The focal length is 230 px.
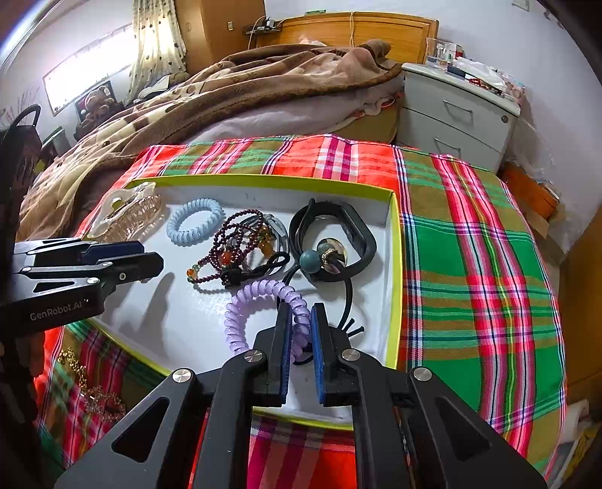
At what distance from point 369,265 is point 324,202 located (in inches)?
2.24

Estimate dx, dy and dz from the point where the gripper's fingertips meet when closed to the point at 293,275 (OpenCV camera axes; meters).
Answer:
(-0.005, -0.022, 0.019)

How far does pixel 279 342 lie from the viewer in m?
0.085

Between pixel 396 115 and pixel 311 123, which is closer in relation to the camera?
pixel 311 123

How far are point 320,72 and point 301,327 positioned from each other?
969mm

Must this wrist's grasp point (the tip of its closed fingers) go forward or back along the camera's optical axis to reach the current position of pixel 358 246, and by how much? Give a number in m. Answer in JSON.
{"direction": "forward", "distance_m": 0.027}

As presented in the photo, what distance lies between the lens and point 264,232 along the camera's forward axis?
165 mm

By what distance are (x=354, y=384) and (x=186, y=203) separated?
20.8 cm

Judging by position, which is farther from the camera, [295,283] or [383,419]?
[295,283]

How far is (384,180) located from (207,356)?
8.14 inches

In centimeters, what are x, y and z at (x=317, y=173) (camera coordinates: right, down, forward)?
(1.7, -7.5, 21.1)

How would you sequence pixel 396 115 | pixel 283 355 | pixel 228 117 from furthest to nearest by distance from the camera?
pixel 396 115 > pixel 228 117 > pixel 283 355

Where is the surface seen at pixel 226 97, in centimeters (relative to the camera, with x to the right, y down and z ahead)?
(-17.3, -36.7, 44.0)

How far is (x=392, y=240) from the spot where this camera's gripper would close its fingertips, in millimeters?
73

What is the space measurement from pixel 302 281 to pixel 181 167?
22.9 centimetres

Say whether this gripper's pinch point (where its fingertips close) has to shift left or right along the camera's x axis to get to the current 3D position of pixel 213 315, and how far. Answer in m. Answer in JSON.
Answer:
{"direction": "left", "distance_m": 0.057}

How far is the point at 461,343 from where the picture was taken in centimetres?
11.4

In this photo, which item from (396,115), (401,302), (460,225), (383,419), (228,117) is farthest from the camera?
(396,115)

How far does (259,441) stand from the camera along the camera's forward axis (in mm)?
93

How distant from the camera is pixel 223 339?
130 mm

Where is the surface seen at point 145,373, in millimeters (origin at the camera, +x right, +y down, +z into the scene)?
(-104, 82, 115)

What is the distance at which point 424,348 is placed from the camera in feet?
0.386

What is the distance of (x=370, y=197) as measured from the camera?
162 millimetres

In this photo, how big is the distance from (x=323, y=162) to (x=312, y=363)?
18.5 cm

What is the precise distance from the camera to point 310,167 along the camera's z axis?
217 millimetres

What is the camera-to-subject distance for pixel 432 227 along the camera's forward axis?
174mm
